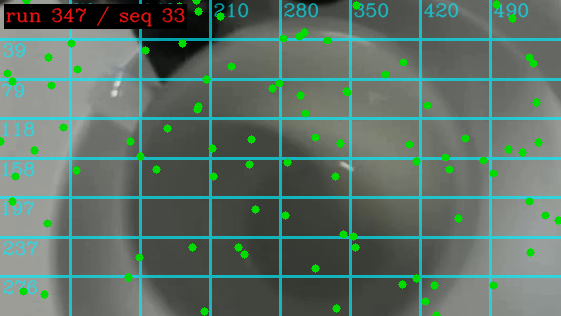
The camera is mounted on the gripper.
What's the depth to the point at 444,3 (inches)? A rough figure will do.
8 in
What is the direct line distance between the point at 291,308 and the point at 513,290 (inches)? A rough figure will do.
2 in
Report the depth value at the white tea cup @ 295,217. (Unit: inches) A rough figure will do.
7 in
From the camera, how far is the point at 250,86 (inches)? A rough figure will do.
7 in
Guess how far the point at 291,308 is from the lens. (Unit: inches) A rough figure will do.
7 in
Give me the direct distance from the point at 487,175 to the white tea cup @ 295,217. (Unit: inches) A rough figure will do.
2 in
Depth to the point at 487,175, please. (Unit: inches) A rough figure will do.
7 in
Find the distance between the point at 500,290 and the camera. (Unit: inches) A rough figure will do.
7 in
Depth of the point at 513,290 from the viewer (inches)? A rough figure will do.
7 in
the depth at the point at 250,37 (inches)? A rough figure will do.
6 in
